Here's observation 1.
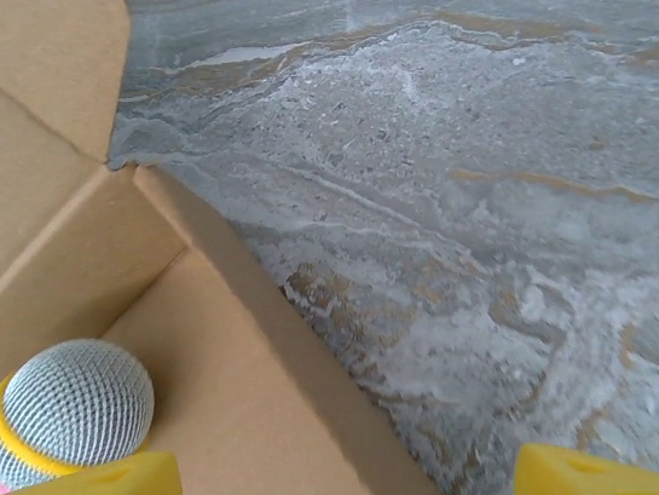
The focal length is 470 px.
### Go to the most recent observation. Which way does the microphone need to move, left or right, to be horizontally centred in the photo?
right

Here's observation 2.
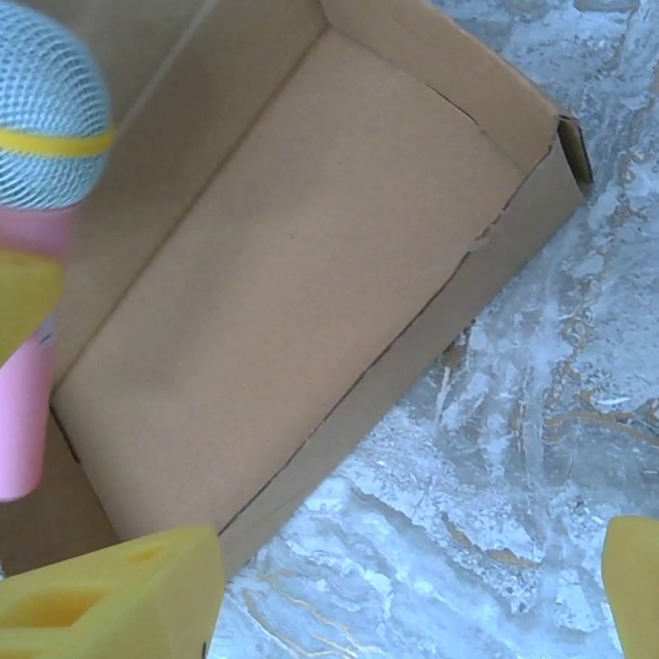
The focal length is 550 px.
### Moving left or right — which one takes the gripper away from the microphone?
right

